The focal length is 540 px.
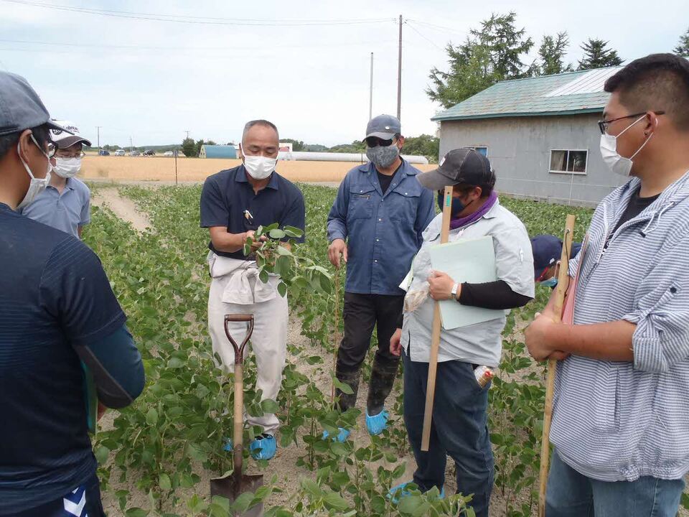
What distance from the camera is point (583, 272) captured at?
1.71m

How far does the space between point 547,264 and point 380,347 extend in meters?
1.33

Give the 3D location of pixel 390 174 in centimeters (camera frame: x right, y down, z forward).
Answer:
(29, -54, 346)

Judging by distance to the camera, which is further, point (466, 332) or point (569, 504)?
point (466, 332)

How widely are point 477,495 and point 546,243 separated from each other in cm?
117

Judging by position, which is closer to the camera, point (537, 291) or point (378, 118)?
point (378, 118)

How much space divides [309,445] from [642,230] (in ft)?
7.34

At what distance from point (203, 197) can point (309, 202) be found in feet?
44.2

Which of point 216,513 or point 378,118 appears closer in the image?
point 216,513

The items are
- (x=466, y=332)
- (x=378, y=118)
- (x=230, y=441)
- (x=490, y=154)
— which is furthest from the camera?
(x=490, y=154)

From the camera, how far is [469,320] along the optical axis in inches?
87.7

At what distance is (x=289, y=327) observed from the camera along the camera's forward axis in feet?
19.0

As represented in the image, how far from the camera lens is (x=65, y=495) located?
1343mm

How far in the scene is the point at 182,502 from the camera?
2758 mm

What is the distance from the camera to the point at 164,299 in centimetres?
514

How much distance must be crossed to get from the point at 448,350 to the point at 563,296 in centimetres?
64

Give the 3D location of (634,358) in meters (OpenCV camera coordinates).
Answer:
(0.76, 0.26, 1.41)

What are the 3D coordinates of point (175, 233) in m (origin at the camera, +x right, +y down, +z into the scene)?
(-3.28, -0.49, 10.46)

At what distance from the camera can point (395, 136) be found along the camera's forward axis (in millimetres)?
3410

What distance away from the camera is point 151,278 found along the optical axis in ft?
17.6

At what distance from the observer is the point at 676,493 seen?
1488 mm

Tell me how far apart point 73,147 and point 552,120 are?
17282 mm

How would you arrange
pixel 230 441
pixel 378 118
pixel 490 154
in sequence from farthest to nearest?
1. pixel 490 154
2. pixel 378 118
3. pixel 230 441
